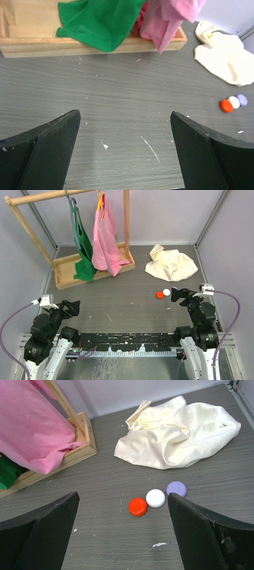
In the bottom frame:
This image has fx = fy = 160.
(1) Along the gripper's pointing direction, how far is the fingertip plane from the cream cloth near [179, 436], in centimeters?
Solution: 27.9 centimeters in the pointing direction.
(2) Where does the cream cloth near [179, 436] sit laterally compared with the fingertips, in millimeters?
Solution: 151 millimeters right to line up with the cream cloth near [179, 436].
